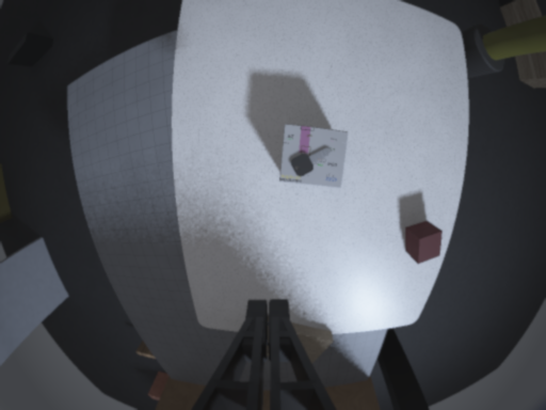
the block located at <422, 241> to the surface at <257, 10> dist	37.6 centimeters
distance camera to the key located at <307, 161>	20.0 centimeters
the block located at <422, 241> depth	24.3 centimeters
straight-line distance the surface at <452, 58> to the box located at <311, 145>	29.2 centimeters
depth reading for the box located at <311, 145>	19.8 centimeters
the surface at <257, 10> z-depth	20.4 centimeters
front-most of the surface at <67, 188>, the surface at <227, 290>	The surface at <227, 290>
